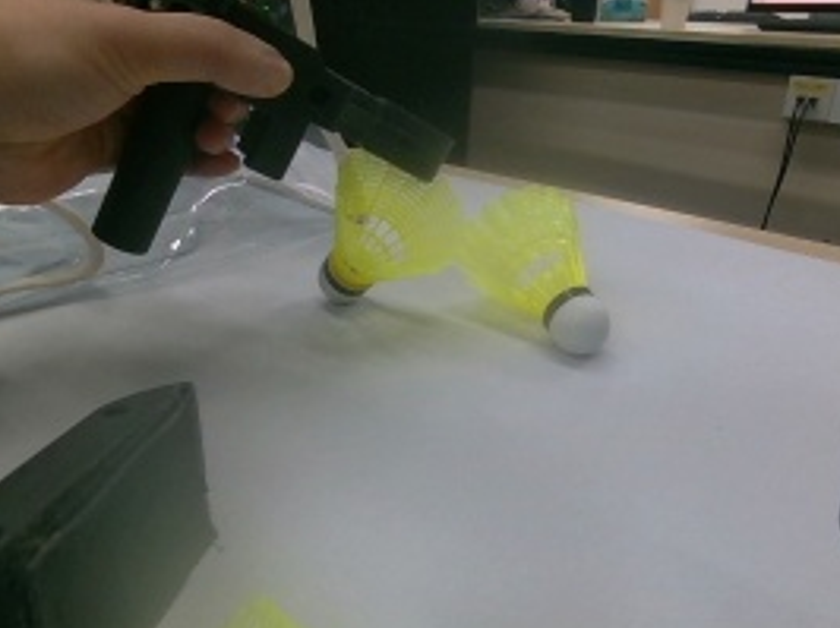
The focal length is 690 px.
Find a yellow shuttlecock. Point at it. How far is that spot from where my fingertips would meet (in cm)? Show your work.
Where the fingertips would meet: pixel (518, 402), depth ≈ 11.2 cm
Yellow shuttlecock: pixel (522, 254), depth ≈ 31.6 cm
Forward = object depth - fingertip depth = 31.6 - 11.2 = 20.4 cm
Right of the fingertips ≈ 1.8 cm
Down from the fingertips ≈ -5.6 cm
Total distance = √(forward² + right² + down²) = √(20.4² + 1.8² + (-5.6)²) = 21.2 cm
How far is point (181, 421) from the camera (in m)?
0.081
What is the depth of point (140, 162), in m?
0.276
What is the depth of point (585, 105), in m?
1.671
